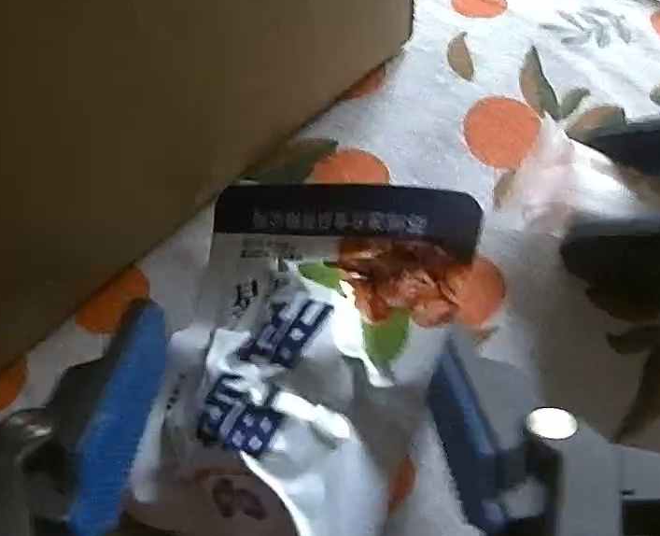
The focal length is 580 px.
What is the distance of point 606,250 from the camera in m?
0.125

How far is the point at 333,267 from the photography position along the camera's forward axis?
115 millimetres

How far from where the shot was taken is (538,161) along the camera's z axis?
147 mm

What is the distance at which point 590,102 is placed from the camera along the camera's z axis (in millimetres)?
165

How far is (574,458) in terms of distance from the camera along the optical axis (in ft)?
0.238

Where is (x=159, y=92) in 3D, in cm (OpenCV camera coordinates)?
(-3.6, -3.6, 11.3)

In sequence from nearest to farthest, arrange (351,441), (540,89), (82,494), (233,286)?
(82,494) → (351,441) → (233,286) → (540,89)

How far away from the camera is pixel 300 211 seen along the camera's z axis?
0.400 feet

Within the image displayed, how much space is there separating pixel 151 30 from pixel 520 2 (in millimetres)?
149

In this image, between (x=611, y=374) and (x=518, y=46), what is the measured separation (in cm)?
11.5

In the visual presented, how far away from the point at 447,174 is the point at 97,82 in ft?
0.316

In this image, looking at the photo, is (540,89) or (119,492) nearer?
(119,492)

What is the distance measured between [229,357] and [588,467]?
0.066 metres

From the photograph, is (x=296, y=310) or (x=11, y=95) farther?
(x=296, y=310)

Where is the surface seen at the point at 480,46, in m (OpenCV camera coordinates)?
(0.052, -0.073, 0.179)

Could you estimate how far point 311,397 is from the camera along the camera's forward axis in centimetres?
10.2

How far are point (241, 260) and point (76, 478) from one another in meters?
0.063

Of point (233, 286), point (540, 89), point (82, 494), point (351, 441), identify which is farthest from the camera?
point (540, 89)

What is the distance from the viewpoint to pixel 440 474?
0.118 metres

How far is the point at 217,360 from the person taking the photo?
4.20 inches

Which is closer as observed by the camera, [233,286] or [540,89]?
[233,286]

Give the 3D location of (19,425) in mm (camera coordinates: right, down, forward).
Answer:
(-45, 25, 74)
